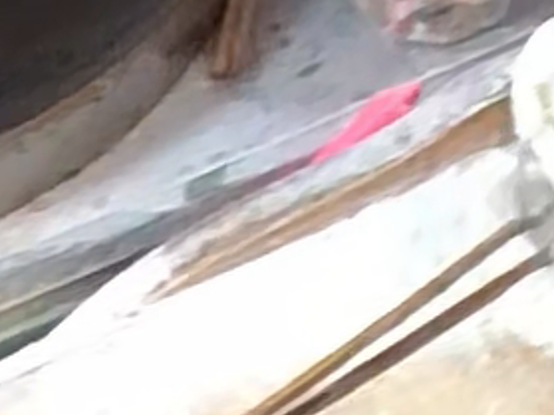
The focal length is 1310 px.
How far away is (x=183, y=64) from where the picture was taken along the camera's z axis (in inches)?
28.84

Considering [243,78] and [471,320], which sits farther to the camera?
[243,78]

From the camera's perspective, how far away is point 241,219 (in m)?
0.626

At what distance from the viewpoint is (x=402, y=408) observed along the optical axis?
1.944 ft

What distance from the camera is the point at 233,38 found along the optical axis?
0.721 meters

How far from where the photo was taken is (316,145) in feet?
2.211

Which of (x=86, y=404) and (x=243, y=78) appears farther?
(x=243, y=78)

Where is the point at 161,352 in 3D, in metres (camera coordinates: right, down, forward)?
(-0.054, 0.068, 0.607)

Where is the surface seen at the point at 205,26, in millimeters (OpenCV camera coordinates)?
(-40, -101, 732)

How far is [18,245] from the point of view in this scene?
64.9 cm

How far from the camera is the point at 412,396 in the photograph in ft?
1.959

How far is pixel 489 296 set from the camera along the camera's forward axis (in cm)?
62.2

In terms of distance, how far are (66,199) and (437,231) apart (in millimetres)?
190

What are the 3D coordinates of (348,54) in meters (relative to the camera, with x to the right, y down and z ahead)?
(0.039, -0.083, 0.715)

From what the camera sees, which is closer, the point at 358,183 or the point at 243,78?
the point at 358,183

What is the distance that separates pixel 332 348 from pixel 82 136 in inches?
6.96

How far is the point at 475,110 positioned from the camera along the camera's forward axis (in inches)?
25.19

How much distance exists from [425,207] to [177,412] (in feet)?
0.534

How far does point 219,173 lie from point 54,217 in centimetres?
8.7

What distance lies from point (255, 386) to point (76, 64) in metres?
0.182

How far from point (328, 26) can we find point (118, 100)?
12.8 cm
